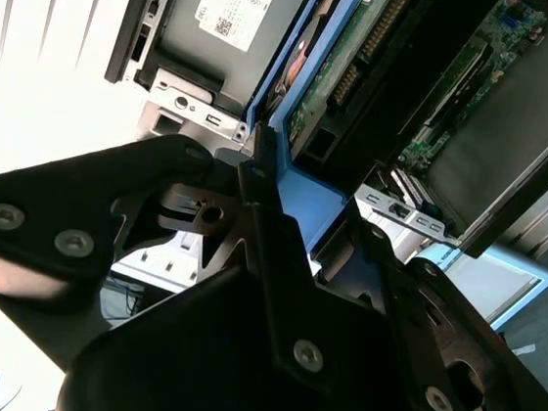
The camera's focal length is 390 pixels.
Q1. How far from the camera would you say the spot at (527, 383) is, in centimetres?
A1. 9.1

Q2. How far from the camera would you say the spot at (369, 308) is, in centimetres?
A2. 9.1

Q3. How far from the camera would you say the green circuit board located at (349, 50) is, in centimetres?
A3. 12.4

